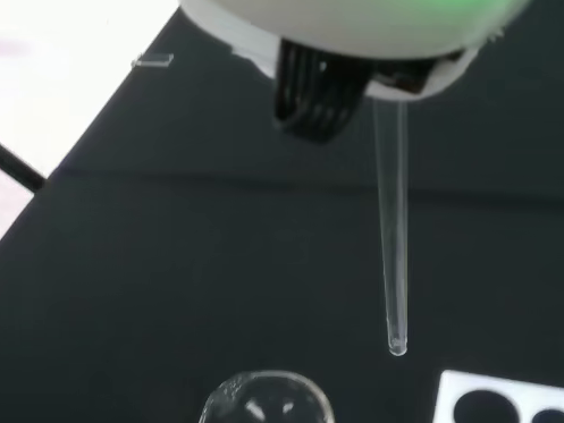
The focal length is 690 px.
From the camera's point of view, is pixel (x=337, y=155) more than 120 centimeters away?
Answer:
Nope
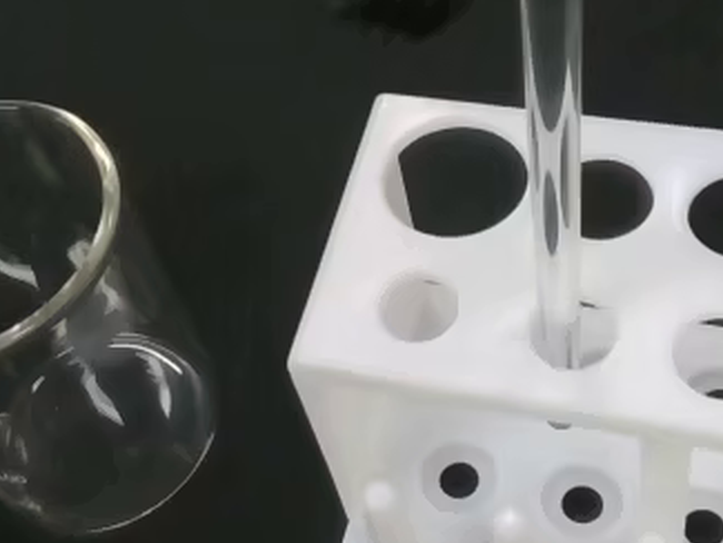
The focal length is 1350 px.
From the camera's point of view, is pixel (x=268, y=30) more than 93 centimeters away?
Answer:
Nope
